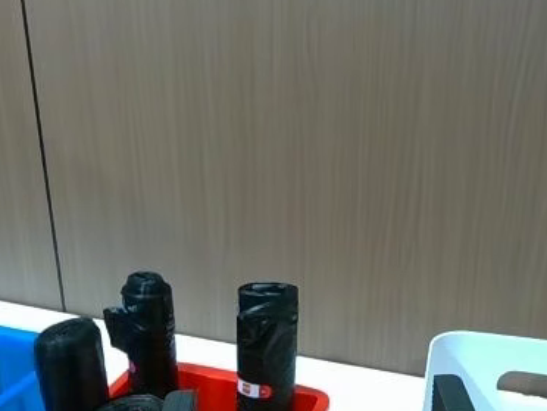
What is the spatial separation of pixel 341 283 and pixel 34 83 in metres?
0.41

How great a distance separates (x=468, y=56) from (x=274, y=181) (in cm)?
22.5

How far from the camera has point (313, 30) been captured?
54.8 cm

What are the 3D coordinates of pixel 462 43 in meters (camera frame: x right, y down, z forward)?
(0.167, -0.143, 0.505)

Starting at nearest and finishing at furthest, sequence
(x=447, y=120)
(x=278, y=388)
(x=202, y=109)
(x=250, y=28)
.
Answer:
(x=278, y=388) → (x=447, y=120) → (x=250, y=28) → (x=202, y=109)

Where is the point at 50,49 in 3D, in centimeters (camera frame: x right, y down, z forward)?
(-24.6, -17.2, 65.5)

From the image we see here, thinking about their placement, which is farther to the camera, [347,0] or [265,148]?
[265,148]

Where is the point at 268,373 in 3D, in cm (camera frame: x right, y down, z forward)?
(-0.3, 12.3, 42.4)

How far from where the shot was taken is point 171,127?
2.066 feet

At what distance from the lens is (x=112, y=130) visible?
657 mm

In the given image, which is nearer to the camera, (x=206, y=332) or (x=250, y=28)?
(x=250, y=28)

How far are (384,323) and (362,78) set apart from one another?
0.832ft

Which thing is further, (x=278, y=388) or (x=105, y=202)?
(x=105, y=202)

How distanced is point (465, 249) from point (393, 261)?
7.2 centimetres

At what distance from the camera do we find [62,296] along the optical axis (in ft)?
2.46

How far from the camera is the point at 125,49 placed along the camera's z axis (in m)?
0.62

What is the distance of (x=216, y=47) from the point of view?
587 millimetres

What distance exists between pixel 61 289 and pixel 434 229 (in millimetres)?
474

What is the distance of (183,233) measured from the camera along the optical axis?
661 mm

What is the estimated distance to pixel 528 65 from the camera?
0.49m

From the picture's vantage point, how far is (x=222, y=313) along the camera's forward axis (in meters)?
0.67

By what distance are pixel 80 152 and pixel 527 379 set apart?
1.790 feet

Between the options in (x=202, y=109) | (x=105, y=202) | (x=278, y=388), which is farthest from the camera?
(x=105, y=202)
